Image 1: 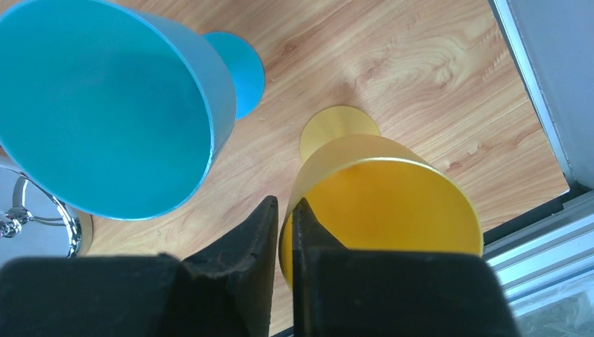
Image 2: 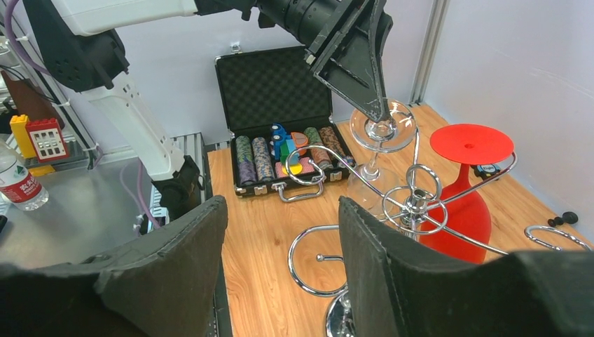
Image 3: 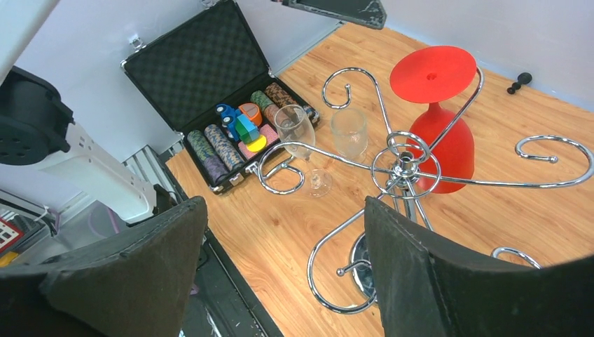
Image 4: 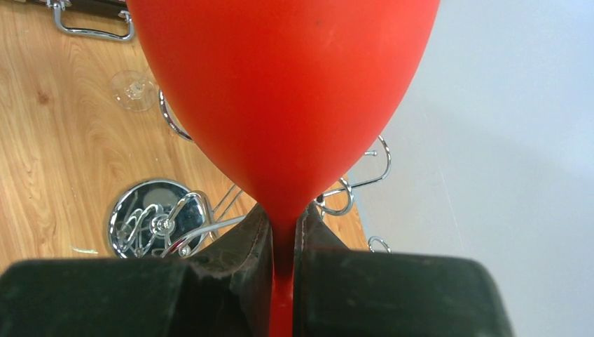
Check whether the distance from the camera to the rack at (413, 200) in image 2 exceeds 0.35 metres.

no

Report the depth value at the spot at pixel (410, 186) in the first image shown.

The spot at pixel (410, 186) in the first image shown sits 0.168 metres from the camera.

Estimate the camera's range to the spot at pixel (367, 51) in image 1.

The spot at pixel (367, 51) in image 1 appears at a camera distance of 0.249 metres.

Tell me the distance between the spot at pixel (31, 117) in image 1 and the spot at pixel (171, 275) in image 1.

The 3D distance between the spot at pixel (31, 117) in image 1 and the spot at pixel (171, 275) in image 1 comes to 0.123 metres.

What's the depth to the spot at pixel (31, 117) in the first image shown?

The camera depth at the spot at pixel (31, 117) in the first image shown is 0.119 metres.

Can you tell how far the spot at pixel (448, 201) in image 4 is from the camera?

The camera's distance to the spot at pixel (448, 201) in image 4 comes out to 0.644 metres.

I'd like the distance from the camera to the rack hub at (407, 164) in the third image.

Relative to the camera, the rack hub at (407, 164) in the third image sits at a depth of 0.242 metres.

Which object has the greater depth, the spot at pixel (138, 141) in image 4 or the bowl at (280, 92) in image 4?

Between the spot at pixel (138, 141) in image 4 and the bowl at (280, 92) in image 4, the more distant from the lens is the spot at pixel (138, 141) in image 4.

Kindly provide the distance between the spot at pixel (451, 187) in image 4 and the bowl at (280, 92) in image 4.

As the crow flies, the spot at pixel (451, 187) in image 4 to the bowl at (280, 92) in image 4 is 0.660 metres.

